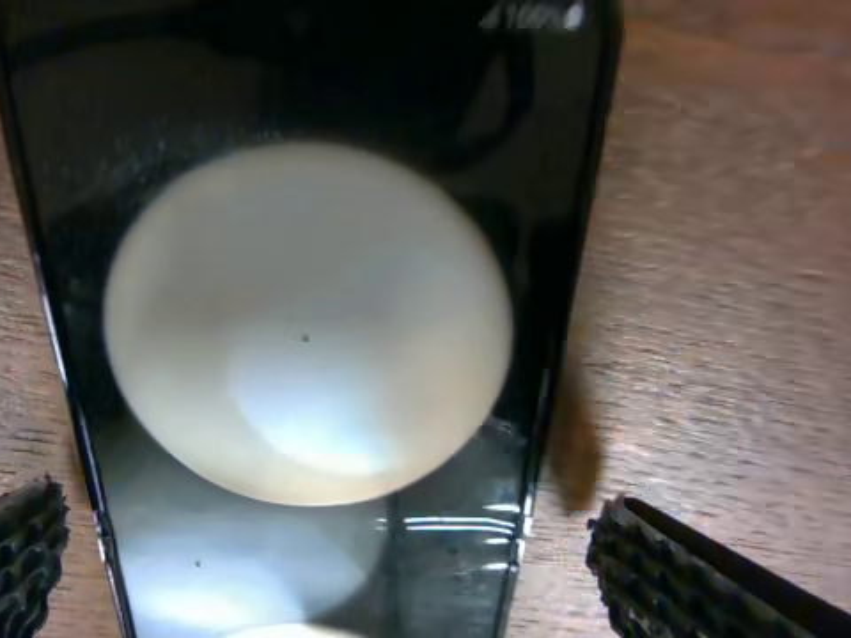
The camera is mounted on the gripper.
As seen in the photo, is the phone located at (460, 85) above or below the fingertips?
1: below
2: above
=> 2
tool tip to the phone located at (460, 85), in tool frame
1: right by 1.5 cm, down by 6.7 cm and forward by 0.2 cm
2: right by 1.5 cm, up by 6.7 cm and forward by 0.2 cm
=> 2
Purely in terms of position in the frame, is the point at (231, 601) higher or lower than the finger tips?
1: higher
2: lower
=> 2
